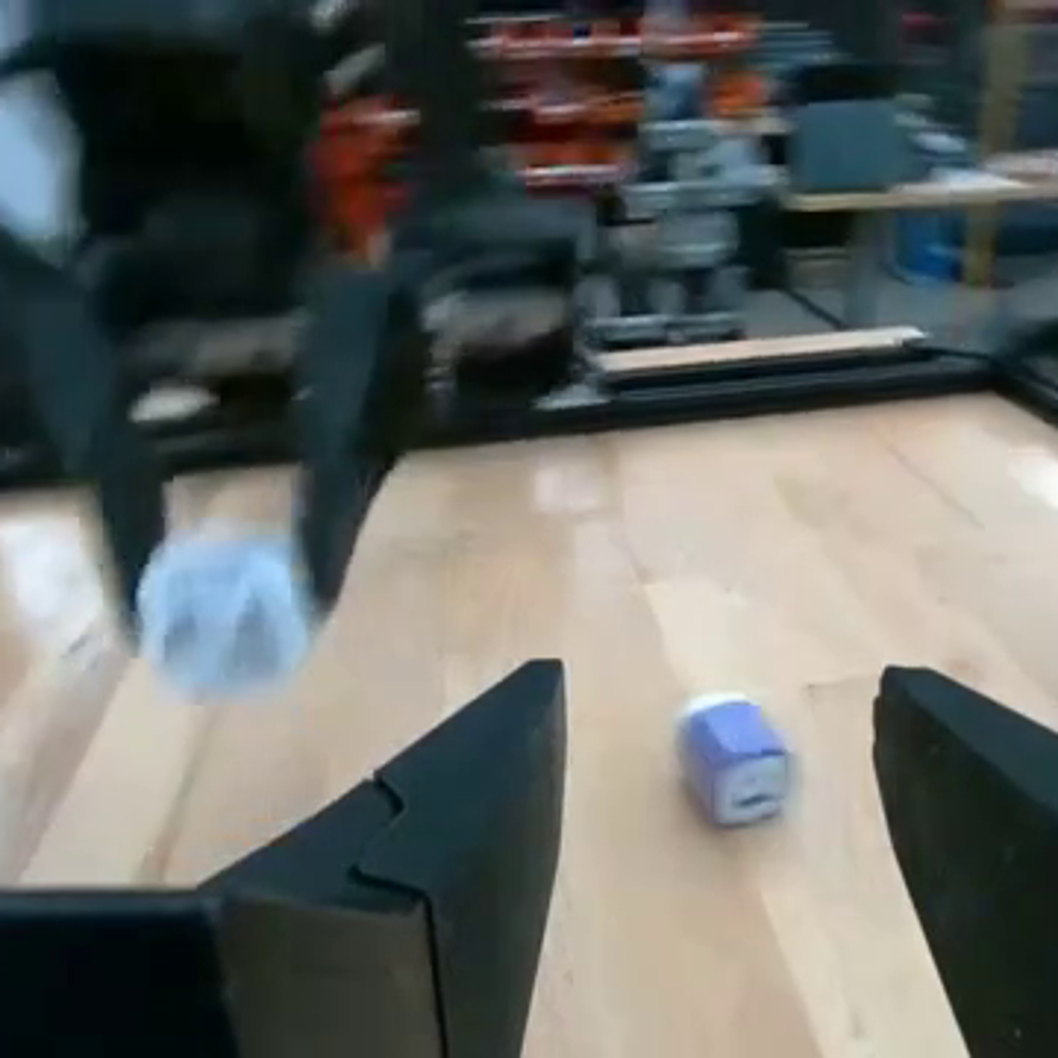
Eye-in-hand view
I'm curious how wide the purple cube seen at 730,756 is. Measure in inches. 1.4 inches
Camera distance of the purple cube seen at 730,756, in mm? 308 millimetres
